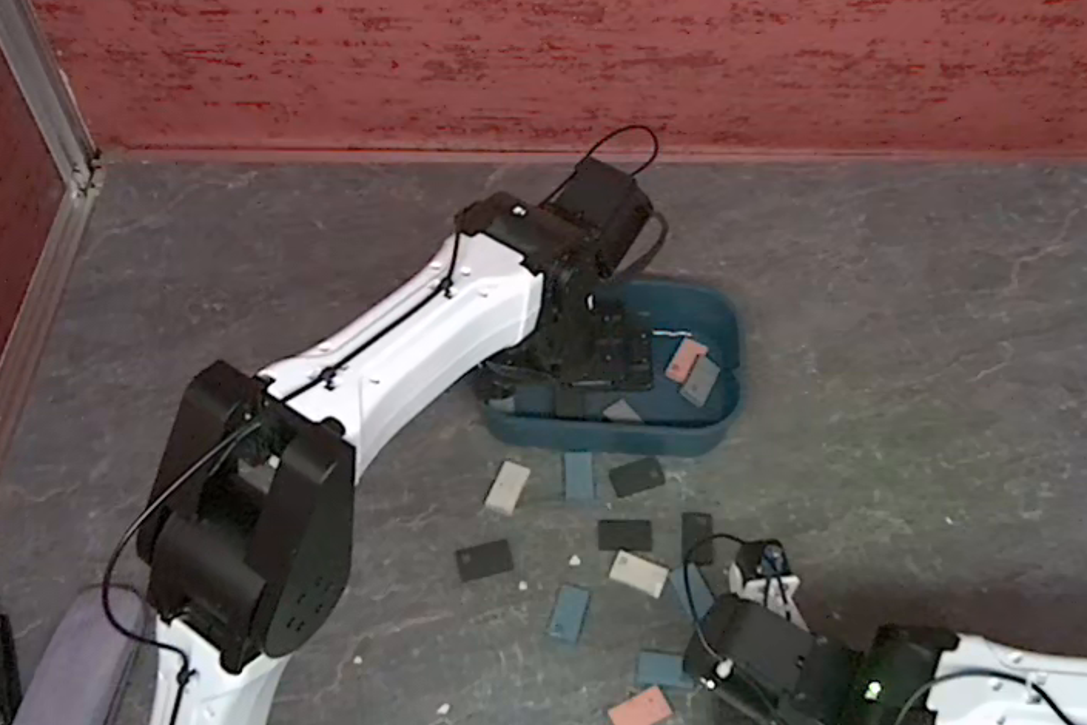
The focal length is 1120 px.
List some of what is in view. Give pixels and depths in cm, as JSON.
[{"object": "pink eraser", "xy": [643, 711], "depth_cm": 85.6}]
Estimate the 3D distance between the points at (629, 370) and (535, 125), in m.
0.453
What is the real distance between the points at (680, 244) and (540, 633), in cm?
43.5
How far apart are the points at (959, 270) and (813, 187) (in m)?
0.177
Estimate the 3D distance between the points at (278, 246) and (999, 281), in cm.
73.9
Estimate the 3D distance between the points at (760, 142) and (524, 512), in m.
0.522
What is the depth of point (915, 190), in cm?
121.5
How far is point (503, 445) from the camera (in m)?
1.006
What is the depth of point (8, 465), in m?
1.007
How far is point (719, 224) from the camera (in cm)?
118.3
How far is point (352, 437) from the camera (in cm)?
54.4
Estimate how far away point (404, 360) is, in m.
0.587
